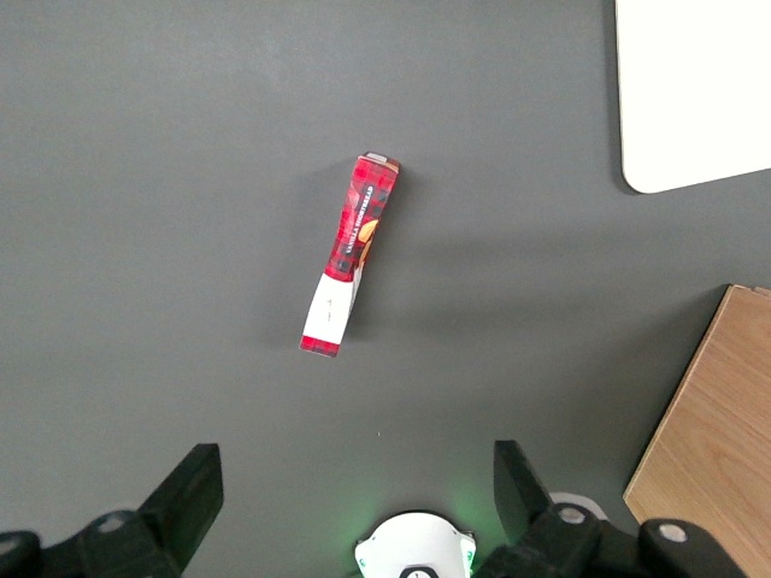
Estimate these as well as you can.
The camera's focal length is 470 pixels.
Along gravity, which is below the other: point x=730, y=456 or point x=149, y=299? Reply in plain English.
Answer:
Of point x=730, y=456 and point x=149, y=299, point x=149, y=299 is lower.
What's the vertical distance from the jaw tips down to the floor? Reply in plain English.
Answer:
The tool tip's height over the floor is 41.6 cm.
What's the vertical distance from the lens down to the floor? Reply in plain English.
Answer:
The lens's height over the floor is 55.2 cm.
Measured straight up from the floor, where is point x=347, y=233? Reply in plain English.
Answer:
Point x=347, y=233 is 9.8 cm above the floor.
